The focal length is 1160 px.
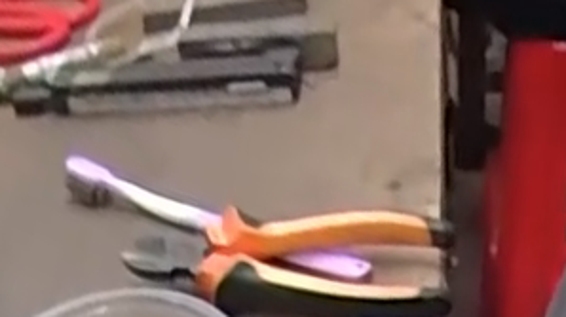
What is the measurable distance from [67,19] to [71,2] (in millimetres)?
26

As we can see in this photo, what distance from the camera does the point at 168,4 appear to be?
77.9cm

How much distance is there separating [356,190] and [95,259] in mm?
144

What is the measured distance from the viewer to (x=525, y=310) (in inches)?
60.51

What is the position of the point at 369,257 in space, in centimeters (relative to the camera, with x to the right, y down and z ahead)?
(4.1, 4.7, 54.8)

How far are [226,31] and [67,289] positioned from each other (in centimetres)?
19.6

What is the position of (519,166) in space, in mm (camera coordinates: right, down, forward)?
(283, 9, 1397)

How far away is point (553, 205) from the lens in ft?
4.702

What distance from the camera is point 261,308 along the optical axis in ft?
1.735

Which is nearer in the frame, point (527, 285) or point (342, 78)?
point (342, 78)

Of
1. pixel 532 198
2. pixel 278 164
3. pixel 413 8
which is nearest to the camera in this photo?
pixel 278 164

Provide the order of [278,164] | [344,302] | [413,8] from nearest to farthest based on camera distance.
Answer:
[344,302]
[278,164]
[413,8]

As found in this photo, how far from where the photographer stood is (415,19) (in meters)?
0.747

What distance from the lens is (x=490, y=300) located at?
1533 mm

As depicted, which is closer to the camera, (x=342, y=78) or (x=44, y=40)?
(x=342, y=78)

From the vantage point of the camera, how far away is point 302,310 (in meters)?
0.522

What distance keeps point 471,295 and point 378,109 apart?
911 mm

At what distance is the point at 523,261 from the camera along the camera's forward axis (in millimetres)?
1487

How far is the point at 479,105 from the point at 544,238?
1.022ft

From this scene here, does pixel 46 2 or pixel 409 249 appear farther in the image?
pixel 46 2

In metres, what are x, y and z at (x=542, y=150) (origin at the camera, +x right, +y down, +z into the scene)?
(0.306, -0.009, 1.377)

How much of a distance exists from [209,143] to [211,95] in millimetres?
31

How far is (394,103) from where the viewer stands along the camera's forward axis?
66.8cm
